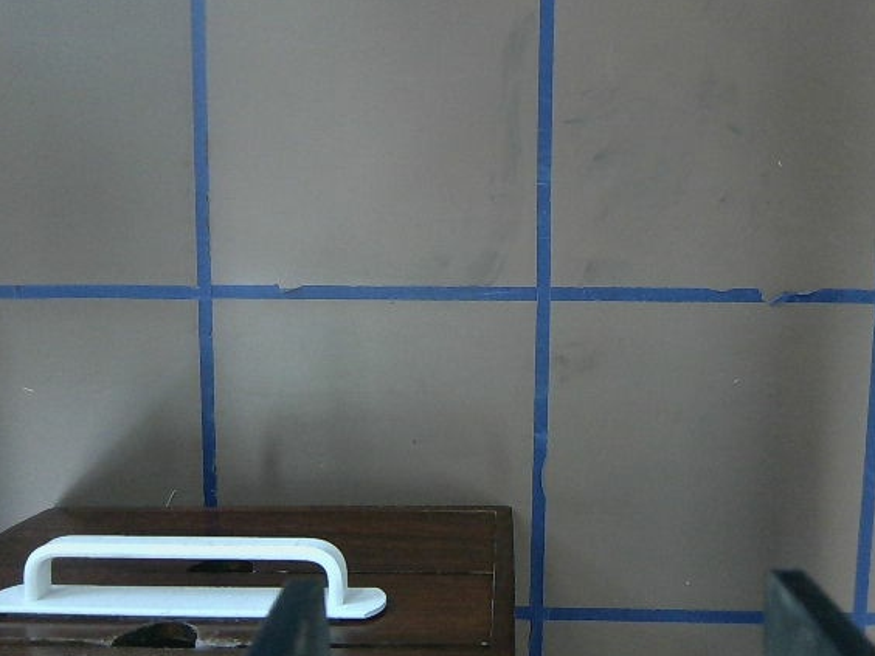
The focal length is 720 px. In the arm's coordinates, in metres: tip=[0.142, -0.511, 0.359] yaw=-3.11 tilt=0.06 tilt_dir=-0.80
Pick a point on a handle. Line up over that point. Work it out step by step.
Handle: at (38, 596)
Where the gripper would land: (526, 381)
Error right in the picture: about -0.260 m
Error up in the picture: about -0.090 m
Picture right, in the arm's axes = (cos(yaw), sin(yaw)) = (cos(-3.11), sin(-3.11)) = (-1.000, -0.032)
Picture up, in the arm's axes = (-sin(yaw), cos(yaw)) = (0.032, -1.000)
Move = error right * picture right + error up * picture up = -0.260 * (-1.000, -0.032) + (-0.090) * (0.032, -1.000) = (0.257, 0.098) m
New position = tip + move = (0.142, -0.511) + (0.257, 0.098) = (0.399, -0.413) m
Distance to move = sqrt(0.257^2 + 0.098^2) = 0.275 m
Already lined up (within 0.02 m)? 0.275 >= 0.02, so no
